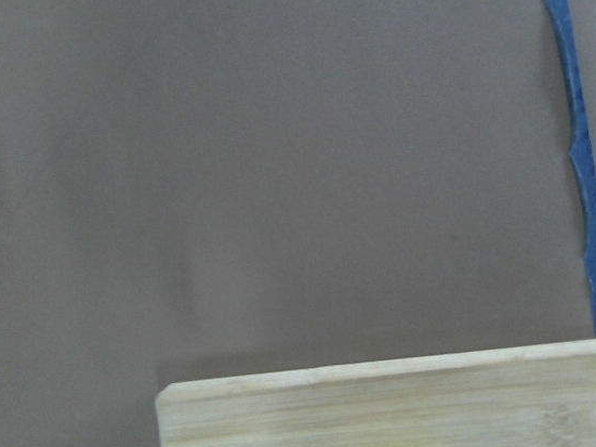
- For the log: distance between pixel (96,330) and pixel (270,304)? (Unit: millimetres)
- approx. 80mm
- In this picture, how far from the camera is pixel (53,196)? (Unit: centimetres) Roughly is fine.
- approx. 23cm
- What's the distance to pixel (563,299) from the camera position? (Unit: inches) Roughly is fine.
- approx. 8in
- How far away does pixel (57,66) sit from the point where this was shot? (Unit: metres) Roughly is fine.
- approx. 0.23m
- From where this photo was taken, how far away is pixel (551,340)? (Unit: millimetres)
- approx. 203mm
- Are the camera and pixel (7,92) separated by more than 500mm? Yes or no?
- no
